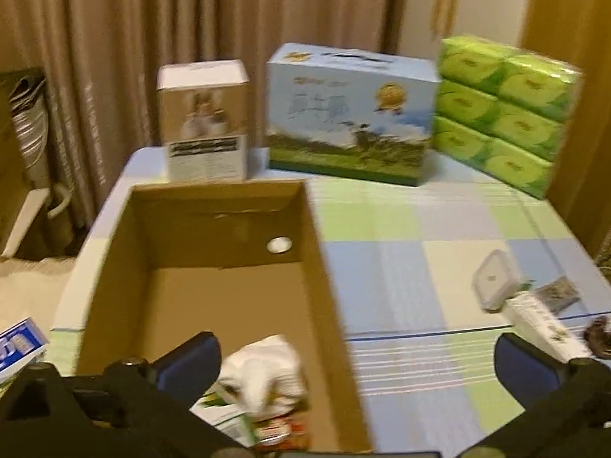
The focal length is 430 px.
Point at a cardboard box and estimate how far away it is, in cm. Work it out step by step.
Location: (346, 113)
Edge pixels: (268, 102), (431, 123)
Apparent span = sqrt((431 - 268)**2 + (123 - 102)**2) = 164 px
True span ~ 27.2 cm
Depth = focal length * true span / apparent span = 430 * 27.2 / 164 = 71.3 cm
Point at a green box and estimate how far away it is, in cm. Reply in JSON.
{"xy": [511, 164], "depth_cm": 77.8}
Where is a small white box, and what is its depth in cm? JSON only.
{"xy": [202, 97], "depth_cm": 58.4}
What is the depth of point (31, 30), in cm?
113.1
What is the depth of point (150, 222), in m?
0.477
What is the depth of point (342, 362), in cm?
33.0
